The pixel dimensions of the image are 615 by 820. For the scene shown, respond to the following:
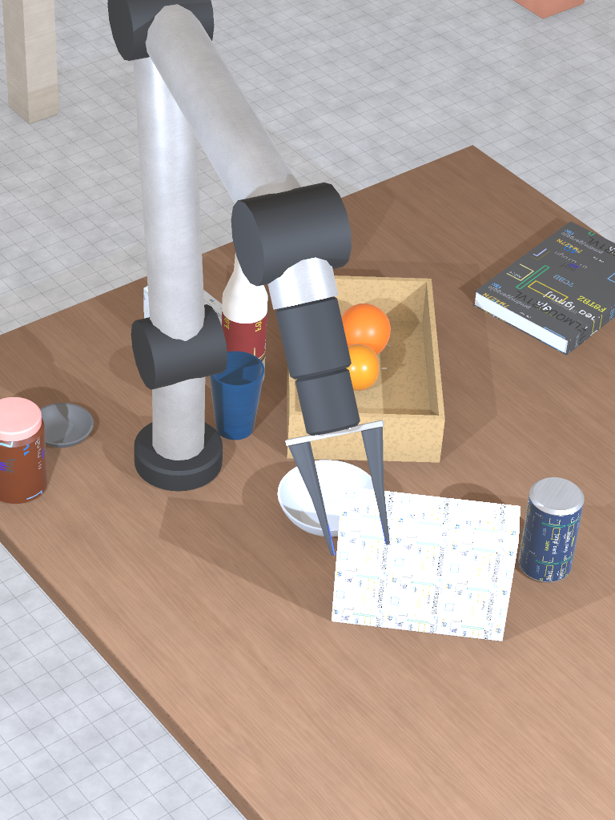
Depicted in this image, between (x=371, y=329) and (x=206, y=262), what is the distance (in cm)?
33.4

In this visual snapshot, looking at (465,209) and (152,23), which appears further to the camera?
(465,209)

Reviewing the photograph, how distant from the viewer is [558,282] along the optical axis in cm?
284.3

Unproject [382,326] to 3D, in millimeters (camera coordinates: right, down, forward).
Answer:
(102, -114, 2680)

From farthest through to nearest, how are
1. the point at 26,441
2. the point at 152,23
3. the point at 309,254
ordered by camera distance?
the point at 26,441
the point at 152,23
the point at 309,254

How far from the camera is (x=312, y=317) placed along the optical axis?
1944 millimetres

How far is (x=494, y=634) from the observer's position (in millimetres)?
2332

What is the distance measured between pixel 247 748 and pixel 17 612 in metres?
1.503

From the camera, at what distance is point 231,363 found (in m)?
2.576

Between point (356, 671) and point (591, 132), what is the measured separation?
2.927m

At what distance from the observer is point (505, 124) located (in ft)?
16.311

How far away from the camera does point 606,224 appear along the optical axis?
15.283 feet

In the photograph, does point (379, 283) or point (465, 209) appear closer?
point (379, 283)

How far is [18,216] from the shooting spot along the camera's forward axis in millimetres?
4572

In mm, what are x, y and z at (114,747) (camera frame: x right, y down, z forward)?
(-334, 583, 3397)

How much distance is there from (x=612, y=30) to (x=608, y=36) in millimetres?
39

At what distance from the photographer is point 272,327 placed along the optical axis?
2.774m
